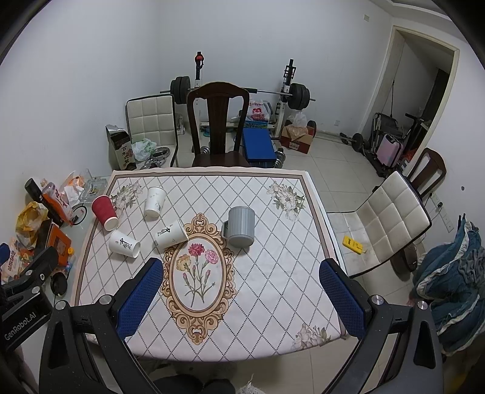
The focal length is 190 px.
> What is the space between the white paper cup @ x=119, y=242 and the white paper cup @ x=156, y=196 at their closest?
10.5 centimetres
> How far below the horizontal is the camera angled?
49 deg
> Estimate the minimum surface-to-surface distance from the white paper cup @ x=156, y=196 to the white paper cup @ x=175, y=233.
8.2 centimetres
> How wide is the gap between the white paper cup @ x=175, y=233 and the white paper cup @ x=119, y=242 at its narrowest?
5.6 centimetres
